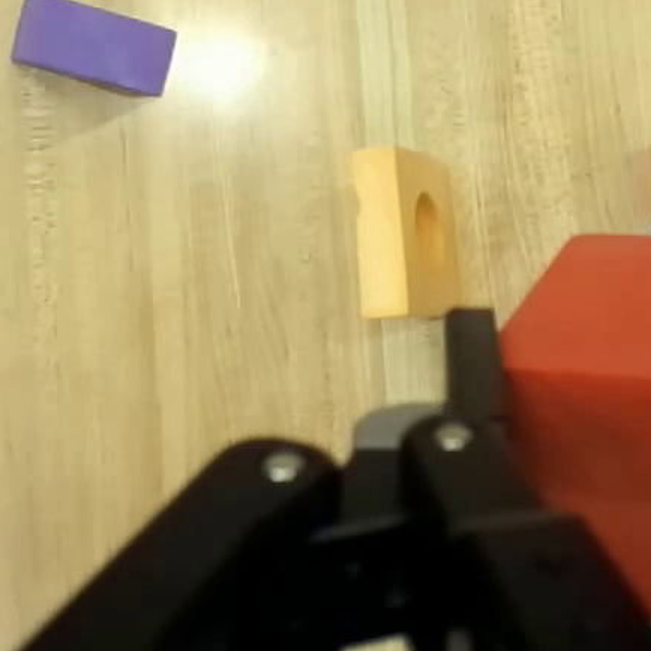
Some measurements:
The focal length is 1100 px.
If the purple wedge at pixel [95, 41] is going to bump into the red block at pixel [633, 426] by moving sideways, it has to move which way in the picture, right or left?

right

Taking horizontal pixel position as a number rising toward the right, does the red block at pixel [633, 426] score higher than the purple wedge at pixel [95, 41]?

yes

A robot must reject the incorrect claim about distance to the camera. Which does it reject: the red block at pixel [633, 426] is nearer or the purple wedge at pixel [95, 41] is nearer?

the purple wedge is nearer

